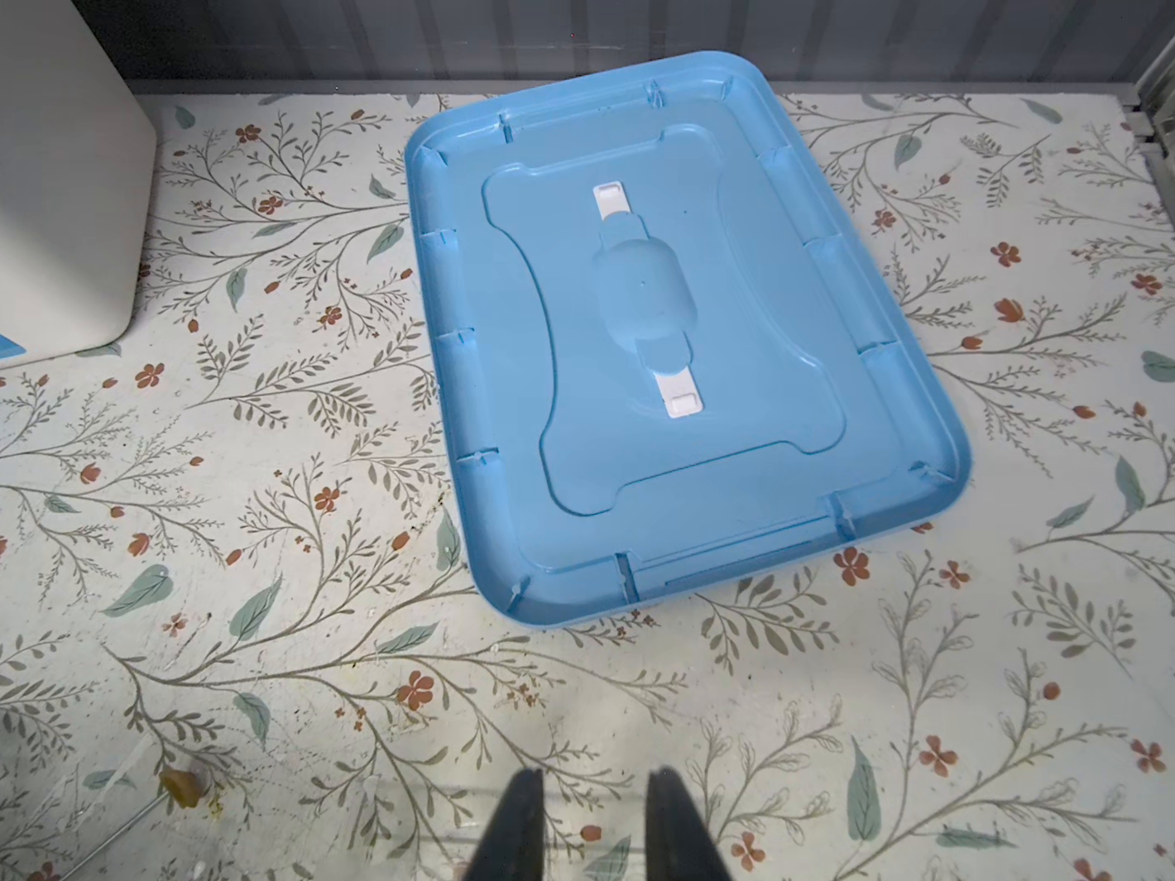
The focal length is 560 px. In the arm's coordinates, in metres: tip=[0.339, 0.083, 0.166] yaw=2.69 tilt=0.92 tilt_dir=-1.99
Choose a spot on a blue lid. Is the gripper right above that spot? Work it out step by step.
Blue lid: pixel (688, 345)
Where the gripper would land: (604, 785)
Gap right in the image ≈ 0.049 m
Gap up in the image ≈ 0.203 m
Image right, in the arm's axes = (cos(yaw), sin(yaw)) = (cos(2.69), sin(2.69)) = (-0.900, 0.436)
Image up, in the arm's axes = (-sin(yaw), cos(yaw)) = (-0.436, -0.900)
Move = gap right × image right + gap up × image up = 0.049 × (-0.900, 0.436) + 0.203 × (-0.436, -0.900) = (-0.133, -0.161) m
Target = tip + move = (0.339, 0.083) + (-0.133, -0.161) = (0.206, -0.078) m
Distance to move = √((-0.133)² + (-0.161)²) = 0.209 m
Lined up (within 0.02 m)? 0.209 ≥ 0.02, so no
